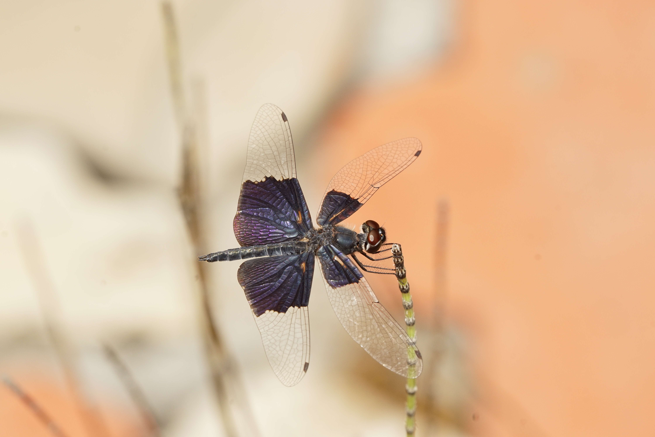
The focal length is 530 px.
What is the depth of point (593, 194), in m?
0.098
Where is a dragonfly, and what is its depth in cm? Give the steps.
Location: (302, 243)
Endpoints: (275, 105), (385, 367)
Span in the image = sqrt((385 - 275)^2 + (367 - 105)^2) = 284 px
Actual span ≈ 4.5 cm
Depth = focal length * actual span / span in the image = 530 * 4.5 / 284 = 8.4 cm
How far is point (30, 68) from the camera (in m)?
0.116
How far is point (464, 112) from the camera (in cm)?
10.4
